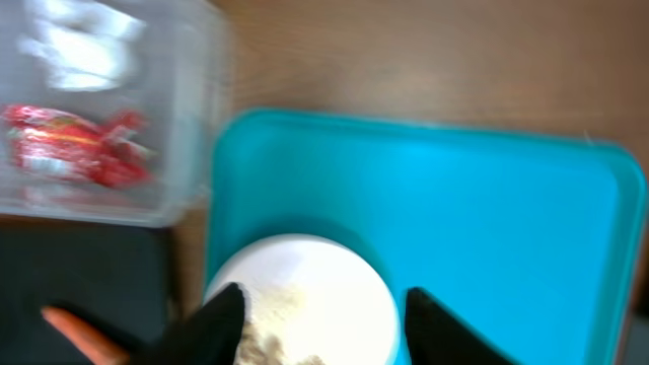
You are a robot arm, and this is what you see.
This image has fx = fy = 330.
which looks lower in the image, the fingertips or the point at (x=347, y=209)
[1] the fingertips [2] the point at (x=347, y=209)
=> 1
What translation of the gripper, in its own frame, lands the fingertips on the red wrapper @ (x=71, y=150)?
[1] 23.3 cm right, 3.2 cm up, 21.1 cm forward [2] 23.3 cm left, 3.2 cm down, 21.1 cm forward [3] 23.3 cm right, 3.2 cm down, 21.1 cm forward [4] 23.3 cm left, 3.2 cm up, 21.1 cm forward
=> 2
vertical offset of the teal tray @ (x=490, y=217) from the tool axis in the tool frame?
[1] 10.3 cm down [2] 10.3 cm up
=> 1
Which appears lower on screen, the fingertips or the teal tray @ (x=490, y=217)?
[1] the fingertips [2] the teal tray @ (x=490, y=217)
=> 1
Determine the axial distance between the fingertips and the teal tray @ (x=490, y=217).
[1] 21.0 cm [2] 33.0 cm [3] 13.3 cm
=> 1
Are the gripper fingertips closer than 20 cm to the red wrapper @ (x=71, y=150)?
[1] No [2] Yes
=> 1
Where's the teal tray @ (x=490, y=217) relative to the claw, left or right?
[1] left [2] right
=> 2
